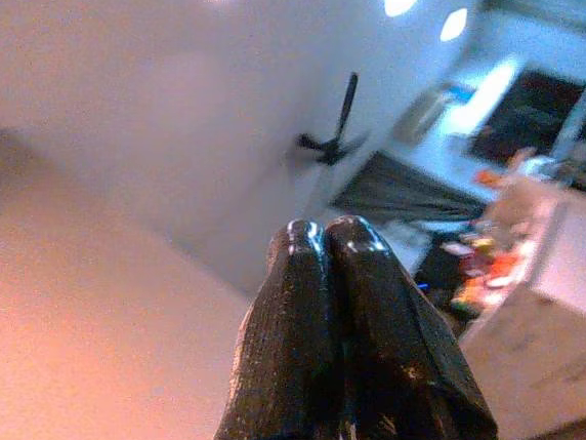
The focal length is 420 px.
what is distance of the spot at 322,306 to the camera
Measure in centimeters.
Around 6.6 cm.
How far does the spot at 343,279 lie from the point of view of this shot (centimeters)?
Around 7.6 cm.
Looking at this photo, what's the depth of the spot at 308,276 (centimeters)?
Around 6.9 cm.
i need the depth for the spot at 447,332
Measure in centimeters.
Around 6.8 cm.
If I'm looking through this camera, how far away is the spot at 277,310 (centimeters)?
Around 6.4 cm.
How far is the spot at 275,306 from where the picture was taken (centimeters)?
Around 6.5 cm.
